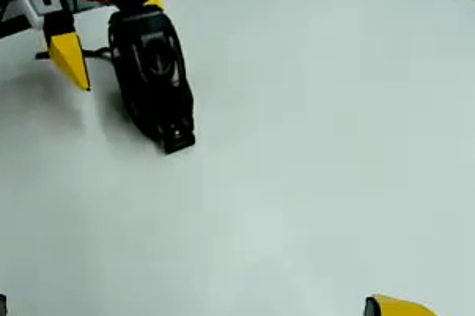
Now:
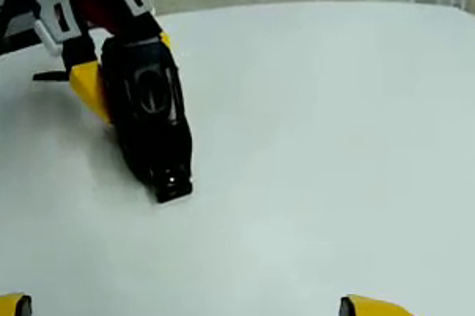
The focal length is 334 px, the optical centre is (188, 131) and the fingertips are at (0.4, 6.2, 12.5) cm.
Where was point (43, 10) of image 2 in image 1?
out of view
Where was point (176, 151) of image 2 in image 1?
[180, 108]
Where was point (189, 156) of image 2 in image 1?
[191, 113]
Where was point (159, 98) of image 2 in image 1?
[165, 61]
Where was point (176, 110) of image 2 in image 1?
[179, 73]
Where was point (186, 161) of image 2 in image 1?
[188, 116]
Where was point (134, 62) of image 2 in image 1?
[140, 30]
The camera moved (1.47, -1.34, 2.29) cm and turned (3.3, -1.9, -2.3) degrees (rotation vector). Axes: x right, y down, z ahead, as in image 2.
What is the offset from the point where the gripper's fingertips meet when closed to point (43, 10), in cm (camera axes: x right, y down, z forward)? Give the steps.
In image 1: out of view, so can't triangulate
Depth by eye ≈ 24.2 cm
Right of the camera ≈ -11.9 cm
Down from the camera ≈ -9.9 cm
Offset = (right, down, depth) - fingertips = (-11.9, -9.9, 24.2) - (0.4, 6.2, 12.5) = (-12.3, -16.1, 11.7) cm
Would the fingertips close on that exact spot? no
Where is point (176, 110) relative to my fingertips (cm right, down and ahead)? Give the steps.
In image 1: (179, 73)
Lens distortion: small
Without the rotation = (179, 73) rotated by (-3.3, 1.9, 2.3) degrees = (192, 93)
Disparity in y = 93 - 110 = -17 px
Pixels from centre = 93 - 131 = -38 px
Depth = (focal length × move down - pixels from centre × move ahead) / disparity = (334 × (-1.34) - (-38) × 2.29) / (-17) = (-447.56 - (-87.02)) / (-17) = -360.54 / (-17) = 21.2 cm
Right of the camera = (x - centre x) × depth / focal length = (176 - 188) × 21.2 / 334 = -0.8 cm
Down from the camera = (y - centre y) × depth / focal length = (110 - 131) × 21.2 / 334 = -1.3 cm
Offset = (right, down, depth) - fingertips = (-0.8, -1.3, 21.2) - (0.4, 6.2, 12.5) = (-1.2, -7.5, 8.7) cm
Would the fingertips close on that exact spot? no
